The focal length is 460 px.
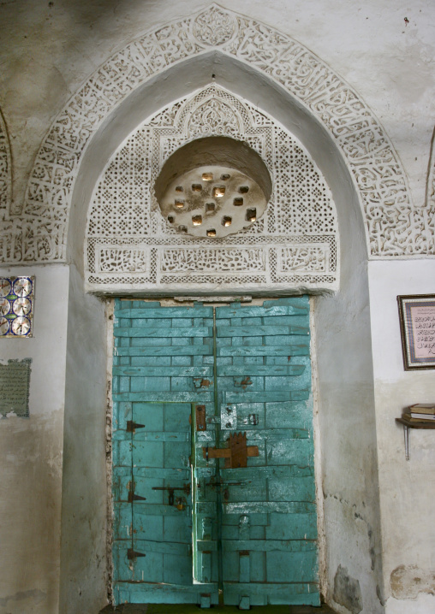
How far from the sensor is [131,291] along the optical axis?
3199 mm

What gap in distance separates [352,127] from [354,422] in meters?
1.88

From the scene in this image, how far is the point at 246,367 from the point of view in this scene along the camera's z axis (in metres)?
3.35

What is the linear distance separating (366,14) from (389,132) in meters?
0.76

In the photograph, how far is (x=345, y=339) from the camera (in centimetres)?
309

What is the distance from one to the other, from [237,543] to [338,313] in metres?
1.73

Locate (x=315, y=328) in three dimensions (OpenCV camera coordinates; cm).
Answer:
(72, 16, 342)

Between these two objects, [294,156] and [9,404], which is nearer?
[9,404]

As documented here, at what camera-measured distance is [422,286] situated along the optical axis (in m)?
2.84

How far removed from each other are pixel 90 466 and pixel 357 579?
72.5 inches

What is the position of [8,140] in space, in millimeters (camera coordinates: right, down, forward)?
(-1350, -1074, 2992)

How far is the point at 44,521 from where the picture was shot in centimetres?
271

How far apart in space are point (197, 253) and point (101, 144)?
977 millimetres

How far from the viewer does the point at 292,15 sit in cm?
296

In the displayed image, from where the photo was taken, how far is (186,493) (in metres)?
3.25

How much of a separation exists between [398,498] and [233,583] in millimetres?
1318

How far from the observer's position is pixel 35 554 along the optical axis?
2674 millimetres

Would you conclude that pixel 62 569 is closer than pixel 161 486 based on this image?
Yes

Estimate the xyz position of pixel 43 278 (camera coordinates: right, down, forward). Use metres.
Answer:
(-1.09, -0.18, 2.91)

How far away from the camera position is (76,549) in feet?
9.39
